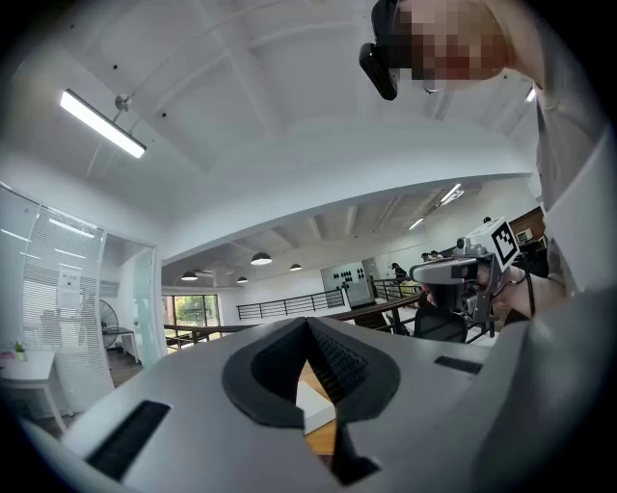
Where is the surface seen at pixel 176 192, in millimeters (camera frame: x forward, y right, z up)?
(2223, -2574, 1083)

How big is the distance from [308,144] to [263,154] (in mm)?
682

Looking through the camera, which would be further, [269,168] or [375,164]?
[269,168]

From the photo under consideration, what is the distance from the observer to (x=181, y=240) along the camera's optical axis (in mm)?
1883

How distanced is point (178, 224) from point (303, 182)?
2196 mm

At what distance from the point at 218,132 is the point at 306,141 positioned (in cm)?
137.0

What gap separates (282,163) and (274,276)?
5.595m

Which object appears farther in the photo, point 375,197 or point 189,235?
point 189,235

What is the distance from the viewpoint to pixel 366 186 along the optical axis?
1.452 meters

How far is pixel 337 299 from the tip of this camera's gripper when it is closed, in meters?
6.726

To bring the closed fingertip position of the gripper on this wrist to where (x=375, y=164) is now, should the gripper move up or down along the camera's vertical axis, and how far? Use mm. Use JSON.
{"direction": "up", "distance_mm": 1028}

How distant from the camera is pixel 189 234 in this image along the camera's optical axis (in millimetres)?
1865

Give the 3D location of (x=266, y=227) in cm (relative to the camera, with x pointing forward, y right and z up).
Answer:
(172.4, -48.5, 22.7)

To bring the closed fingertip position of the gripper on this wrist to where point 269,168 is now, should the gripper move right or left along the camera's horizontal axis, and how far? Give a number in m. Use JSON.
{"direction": "left", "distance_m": 0.514}

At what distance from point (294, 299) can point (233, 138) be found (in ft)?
20.307

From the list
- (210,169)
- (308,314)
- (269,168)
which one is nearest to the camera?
(269,168)

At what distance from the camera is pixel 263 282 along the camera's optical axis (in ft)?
21.757

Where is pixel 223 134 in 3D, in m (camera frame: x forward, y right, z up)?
(1.739, -1.291, 1.745)

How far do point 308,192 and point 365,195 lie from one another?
0.630m

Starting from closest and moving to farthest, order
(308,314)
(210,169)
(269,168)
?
1. (269,168)
2. (210,169)
3. (308,314)

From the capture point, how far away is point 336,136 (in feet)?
5.666

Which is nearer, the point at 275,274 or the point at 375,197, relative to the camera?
the point at 375,197

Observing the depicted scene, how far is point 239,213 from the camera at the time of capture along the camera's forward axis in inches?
68.25

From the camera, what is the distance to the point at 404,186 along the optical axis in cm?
137.5

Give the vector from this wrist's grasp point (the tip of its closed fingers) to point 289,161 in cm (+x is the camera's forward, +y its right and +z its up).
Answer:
(166.4, -23.1, 119.4)

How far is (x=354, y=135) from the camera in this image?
1.672 m

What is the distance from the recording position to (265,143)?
1982 millimetres
